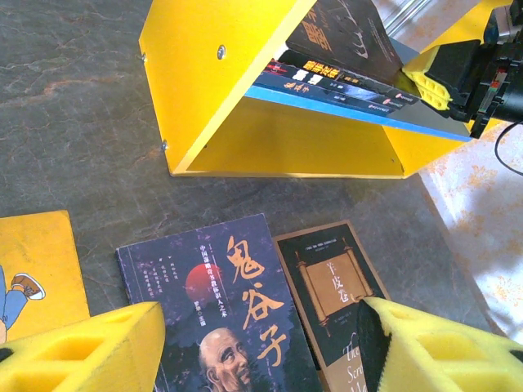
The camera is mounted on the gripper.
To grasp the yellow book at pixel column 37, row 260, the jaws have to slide left.
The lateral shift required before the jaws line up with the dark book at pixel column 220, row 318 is 3.6 centimetres to the left.
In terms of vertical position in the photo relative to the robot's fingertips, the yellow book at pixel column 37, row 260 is further up.
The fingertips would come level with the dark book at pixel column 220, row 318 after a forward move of 13.9 centimetres.
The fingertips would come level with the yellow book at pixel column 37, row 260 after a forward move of 11.3 centimetres.
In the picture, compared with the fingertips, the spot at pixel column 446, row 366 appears lower.
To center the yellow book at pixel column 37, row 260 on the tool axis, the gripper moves 16.0 centimetres to the left and 6.9 centimetres down.
